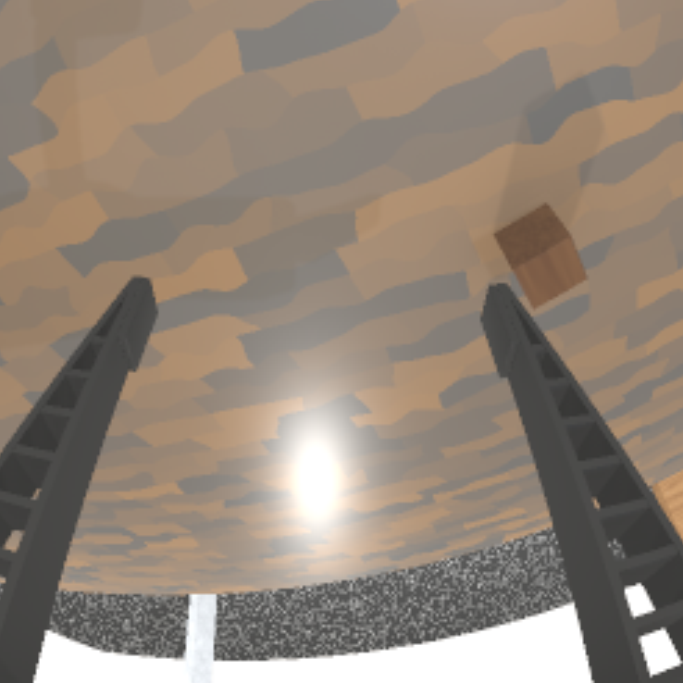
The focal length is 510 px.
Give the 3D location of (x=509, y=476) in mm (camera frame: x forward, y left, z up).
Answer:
(340, -113, -98)

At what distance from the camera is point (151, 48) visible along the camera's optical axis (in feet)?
0.431

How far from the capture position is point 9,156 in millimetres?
154

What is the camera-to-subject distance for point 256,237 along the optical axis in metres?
0.185

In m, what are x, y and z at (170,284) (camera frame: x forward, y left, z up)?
(0.199, 0.069, 0.021)

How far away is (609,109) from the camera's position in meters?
0.156

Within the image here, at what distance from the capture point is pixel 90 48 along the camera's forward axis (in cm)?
12.9

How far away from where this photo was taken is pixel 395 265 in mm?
199

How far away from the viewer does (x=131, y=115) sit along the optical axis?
14.7 cm

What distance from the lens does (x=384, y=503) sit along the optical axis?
35.0 centimetres

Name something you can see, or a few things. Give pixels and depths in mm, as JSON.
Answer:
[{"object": "cube", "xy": [542, 256], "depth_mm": 170}]
